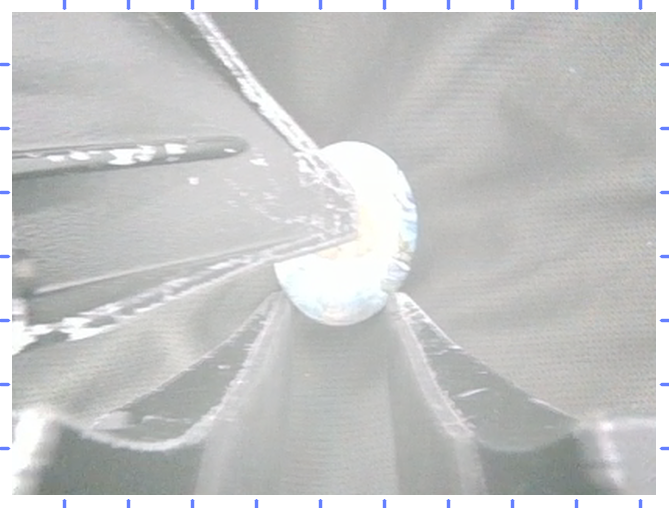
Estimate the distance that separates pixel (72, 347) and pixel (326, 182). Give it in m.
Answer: Estimated: 0.082 m.
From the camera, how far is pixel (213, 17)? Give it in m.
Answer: About 0.162 m from the camera.
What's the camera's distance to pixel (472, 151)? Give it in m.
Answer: About 0.157 m.
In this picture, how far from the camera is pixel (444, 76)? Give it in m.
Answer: I'd estimate 0.158 m.
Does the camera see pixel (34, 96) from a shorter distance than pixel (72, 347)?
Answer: yes
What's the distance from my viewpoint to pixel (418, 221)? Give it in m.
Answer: Looks like 0.158 m.
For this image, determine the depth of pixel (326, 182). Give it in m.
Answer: It's roughly 0.130 m from the lens.
